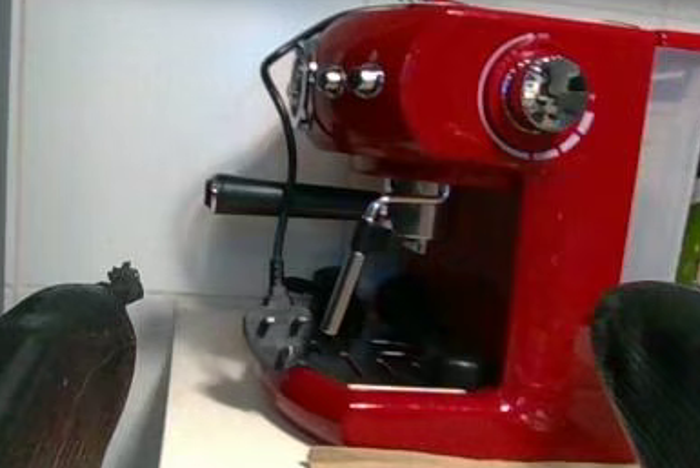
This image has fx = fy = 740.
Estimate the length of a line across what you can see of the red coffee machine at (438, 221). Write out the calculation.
True span ≈ 30.6 cm
Endpoints: (218, 176), (674, 271)
Span in the image = √((674 - 218)² + (271 - 176)²) = 466 px
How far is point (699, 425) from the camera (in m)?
0.08
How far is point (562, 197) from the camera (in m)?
0.45
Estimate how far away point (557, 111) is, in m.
0.43
